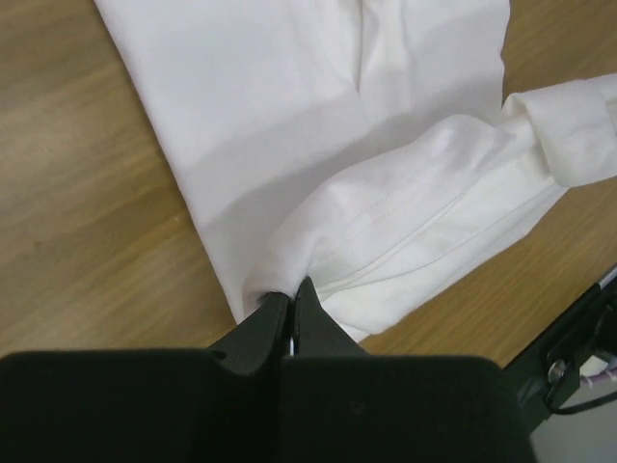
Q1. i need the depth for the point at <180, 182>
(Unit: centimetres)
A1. 19 cm

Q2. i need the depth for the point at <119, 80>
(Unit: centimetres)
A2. 17 cm

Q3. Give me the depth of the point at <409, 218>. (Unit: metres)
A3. 0.15 m

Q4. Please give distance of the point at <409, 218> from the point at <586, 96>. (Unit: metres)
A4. 0.10 m

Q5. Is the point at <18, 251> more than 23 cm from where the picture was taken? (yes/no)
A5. no

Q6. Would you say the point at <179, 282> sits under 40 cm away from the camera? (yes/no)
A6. yes

